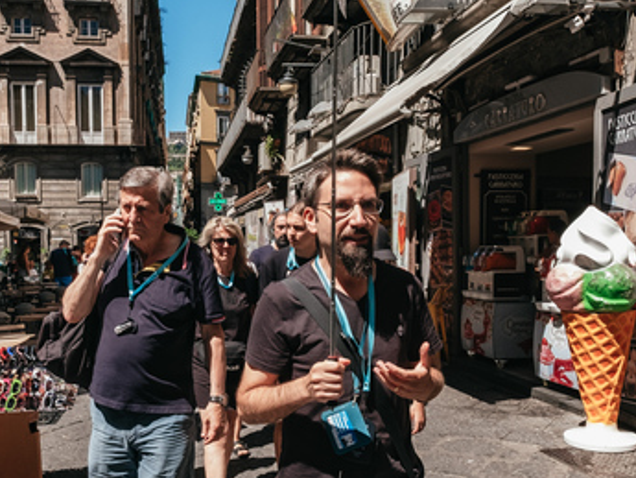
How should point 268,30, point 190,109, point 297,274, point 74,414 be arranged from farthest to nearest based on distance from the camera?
point 190,109 > point 268,30 > point 74,414 > point 297,274

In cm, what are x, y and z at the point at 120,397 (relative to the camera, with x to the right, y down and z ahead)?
(-75, 61, 293)

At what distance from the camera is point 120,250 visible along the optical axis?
3.10 metres

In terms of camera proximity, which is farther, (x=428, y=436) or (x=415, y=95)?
(x=415, y=95)

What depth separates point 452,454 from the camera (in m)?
5.08

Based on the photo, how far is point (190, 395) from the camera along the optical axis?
3.09m

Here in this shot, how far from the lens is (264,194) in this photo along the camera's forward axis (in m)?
23.5

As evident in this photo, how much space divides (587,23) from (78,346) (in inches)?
191

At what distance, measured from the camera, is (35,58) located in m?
40.3

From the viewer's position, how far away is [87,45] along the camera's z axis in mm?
41026

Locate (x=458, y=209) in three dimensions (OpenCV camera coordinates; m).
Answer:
(1.66, -0.35, 8.76)

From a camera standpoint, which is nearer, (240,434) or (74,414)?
(240,434)

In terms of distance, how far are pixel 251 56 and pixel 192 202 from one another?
1314 inches

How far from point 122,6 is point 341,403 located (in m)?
43.2

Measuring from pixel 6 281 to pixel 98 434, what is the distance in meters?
19.0

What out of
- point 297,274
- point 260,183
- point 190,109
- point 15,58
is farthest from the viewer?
point 190,109

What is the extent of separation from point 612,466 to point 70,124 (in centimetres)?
3969

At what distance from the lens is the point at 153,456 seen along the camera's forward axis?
9.53 ft

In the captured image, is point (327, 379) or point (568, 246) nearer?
point (327, 379)

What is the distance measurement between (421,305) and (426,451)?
3.26 m

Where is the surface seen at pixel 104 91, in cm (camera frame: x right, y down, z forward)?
(-1140, -791, 4101)

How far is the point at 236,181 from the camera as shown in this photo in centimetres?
3624

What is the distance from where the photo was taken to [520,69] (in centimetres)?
752
